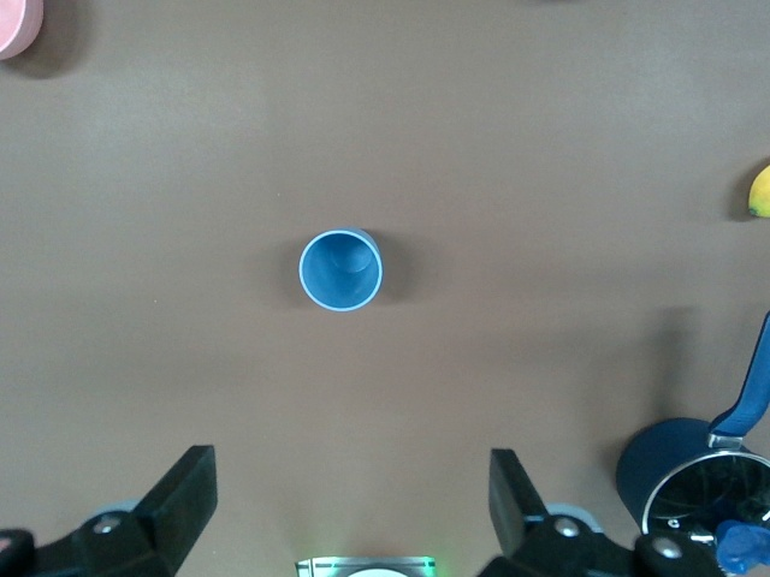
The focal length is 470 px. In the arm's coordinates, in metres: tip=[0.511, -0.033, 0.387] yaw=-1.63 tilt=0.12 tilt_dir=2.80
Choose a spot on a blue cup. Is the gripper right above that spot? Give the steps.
Blue cup: at (341, 263)
Spot straight below the gripper: (386, 265)
Gap right in the image ≈ -0.053 m
Gap up in the image ≈ 0.002 m
Image right, in the arm's axes = (cos(yaw), sin(yaw)) = (cos(-1.63), sin(-1.63)) = (-0.059, -0.998)
Image up, in the arm's axes = (-sin(yaw), cos(yaw)) = (0.998, -0.059)
Move = gap right × image right + gap up × image up = -0.053 × (-0.059, -0.998) + 0.002 × (0.998, -0.059) = (0.005, 0.053) m
Goal = tip + move = (0.511, -0.033) + (0.005, 0.053) = (0.516, 0.020) m
Length of the move = √(0.005² + 0.053²) = 0.053 m
Lined up (within 0.02 m)? 0.053 ≥ 0.02, so no
